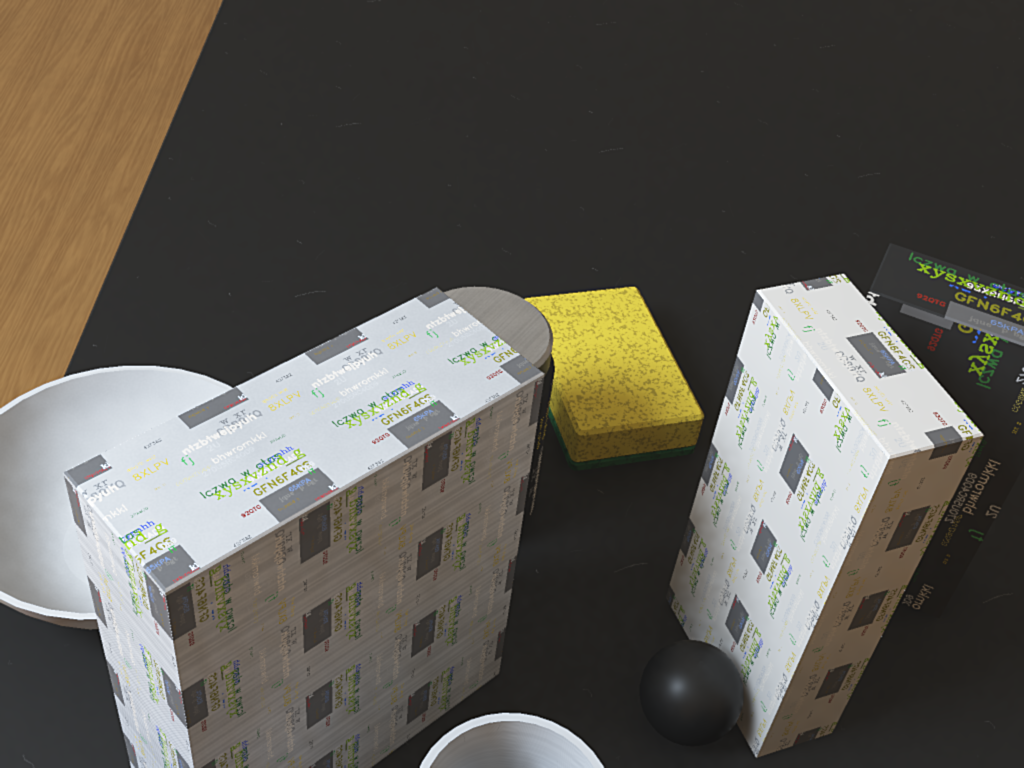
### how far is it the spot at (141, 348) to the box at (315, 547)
Best guess: 0.343 m.

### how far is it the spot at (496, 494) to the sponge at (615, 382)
Best guess: 0.221 m.

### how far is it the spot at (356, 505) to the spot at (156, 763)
Best guess: 0.150 m.

